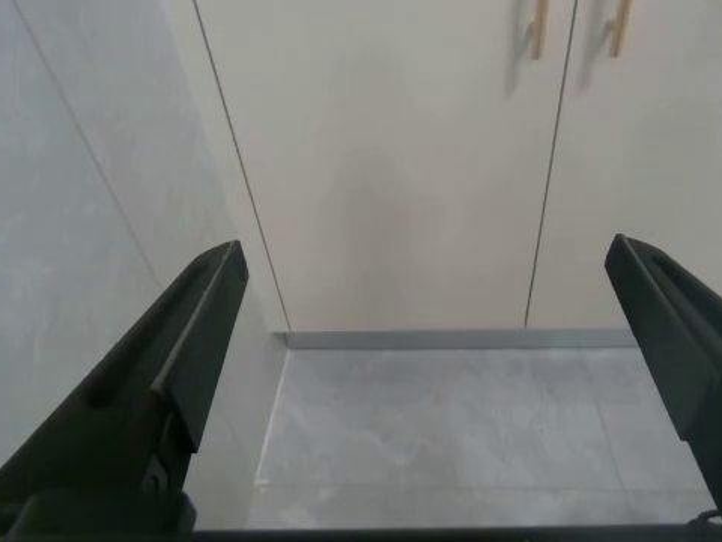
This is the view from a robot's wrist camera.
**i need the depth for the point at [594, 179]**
61.9 centimetres

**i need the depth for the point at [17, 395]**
34.9 centimetres

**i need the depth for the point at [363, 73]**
55.2 centimetres

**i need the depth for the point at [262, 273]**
74.8 centimetres

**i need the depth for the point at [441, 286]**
75.1 centimetres

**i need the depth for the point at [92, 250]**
42.5 centimetres

